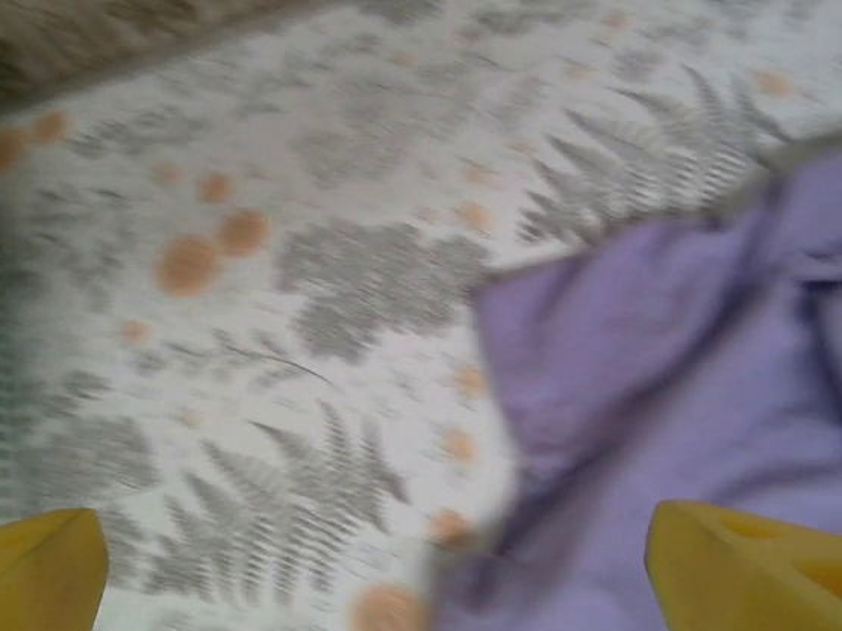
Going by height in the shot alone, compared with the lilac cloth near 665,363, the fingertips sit lower.
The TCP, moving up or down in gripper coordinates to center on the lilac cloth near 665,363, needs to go 8 cm down.
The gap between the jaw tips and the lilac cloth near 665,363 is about 26 cm.
